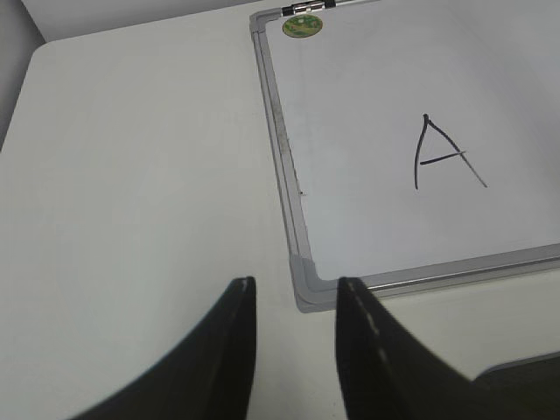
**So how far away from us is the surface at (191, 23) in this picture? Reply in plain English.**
Estimated at 62.5 centimetres.

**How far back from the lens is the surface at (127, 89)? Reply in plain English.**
Maybe 54.4 centimetres.

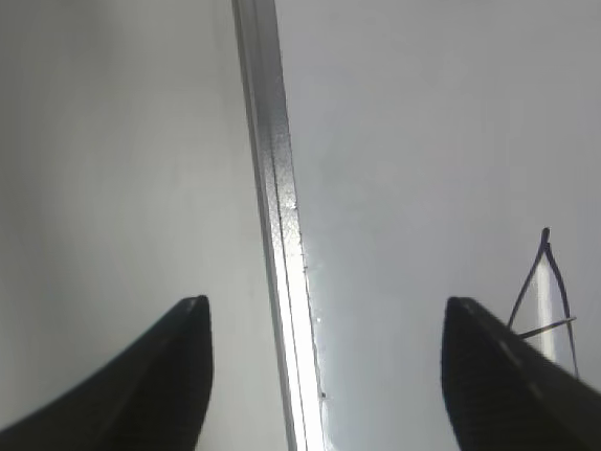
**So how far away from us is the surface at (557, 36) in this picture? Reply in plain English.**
Estimated at 28.7 centimetres.

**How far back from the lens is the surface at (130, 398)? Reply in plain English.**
Maybe 8.0 centimetres.

